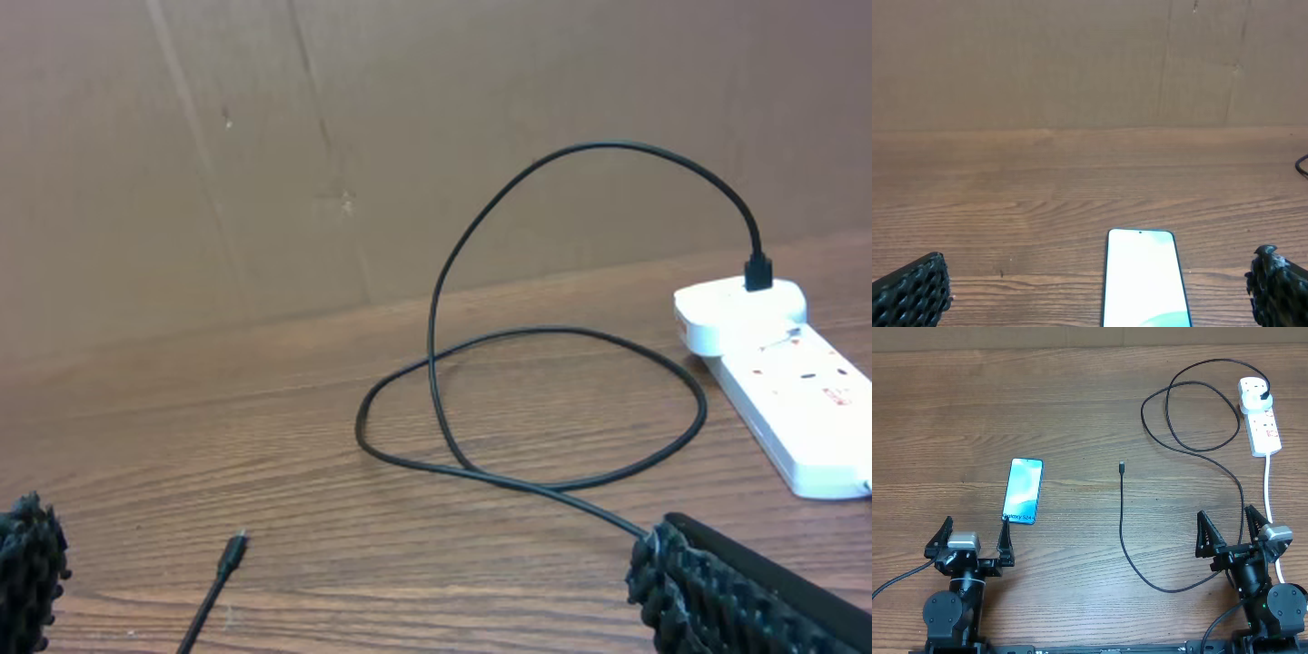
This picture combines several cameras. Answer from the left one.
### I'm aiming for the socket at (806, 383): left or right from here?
right

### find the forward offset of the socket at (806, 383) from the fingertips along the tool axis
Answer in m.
0.22

